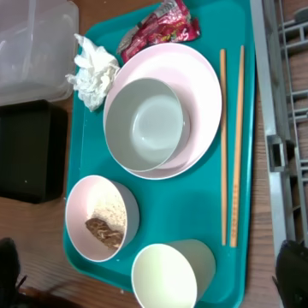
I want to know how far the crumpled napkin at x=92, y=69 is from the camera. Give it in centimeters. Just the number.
44.5
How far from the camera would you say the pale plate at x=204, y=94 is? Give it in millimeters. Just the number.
349
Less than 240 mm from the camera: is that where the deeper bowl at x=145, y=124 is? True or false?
False
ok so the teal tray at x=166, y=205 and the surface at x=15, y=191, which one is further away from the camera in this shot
surface at x=15, y=191
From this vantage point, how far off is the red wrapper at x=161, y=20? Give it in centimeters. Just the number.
36.7
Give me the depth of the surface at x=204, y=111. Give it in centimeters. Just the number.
34.9
